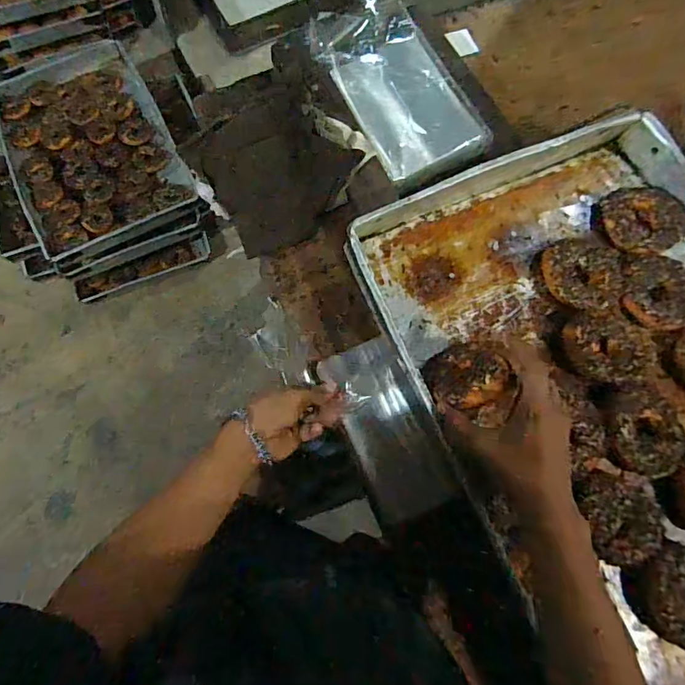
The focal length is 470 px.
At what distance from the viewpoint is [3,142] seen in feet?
3.608

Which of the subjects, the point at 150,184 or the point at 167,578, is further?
the point at 150,184

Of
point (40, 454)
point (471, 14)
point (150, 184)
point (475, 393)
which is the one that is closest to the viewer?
point (475, 393)

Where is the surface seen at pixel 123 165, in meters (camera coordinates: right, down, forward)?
(-0.588, -0.474, 1.139)

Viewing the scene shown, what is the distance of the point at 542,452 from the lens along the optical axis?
43.5cm

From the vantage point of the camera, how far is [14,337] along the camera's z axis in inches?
49.49

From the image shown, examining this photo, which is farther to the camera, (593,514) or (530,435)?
(593,514)

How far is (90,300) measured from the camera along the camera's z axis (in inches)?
50.19

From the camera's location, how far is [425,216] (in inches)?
23.13

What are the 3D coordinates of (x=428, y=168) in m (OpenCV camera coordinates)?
(0.107, -0.227, 0.599)

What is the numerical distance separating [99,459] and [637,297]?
131.8 centimetres

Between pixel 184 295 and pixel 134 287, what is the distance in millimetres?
153

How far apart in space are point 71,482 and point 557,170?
53.76 inches

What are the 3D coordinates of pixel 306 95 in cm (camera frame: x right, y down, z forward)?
(-4.8, -32.4, 57.2)

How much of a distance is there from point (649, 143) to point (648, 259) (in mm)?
142

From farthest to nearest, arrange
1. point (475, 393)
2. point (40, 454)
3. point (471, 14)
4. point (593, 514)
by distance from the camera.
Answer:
point (40, 454) > point (471, 14) > point (593, 514) > point (475, 393)

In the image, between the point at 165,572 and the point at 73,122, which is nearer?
the point at 165,572

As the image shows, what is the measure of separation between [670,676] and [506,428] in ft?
0.958

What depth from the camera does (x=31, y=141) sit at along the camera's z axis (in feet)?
3.715

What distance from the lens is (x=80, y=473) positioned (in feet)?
4.267

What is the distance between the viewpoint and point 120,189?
1125mm

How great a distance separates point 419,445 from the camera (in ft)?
1.949

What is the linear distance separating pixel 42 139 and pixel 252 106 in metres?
0.904
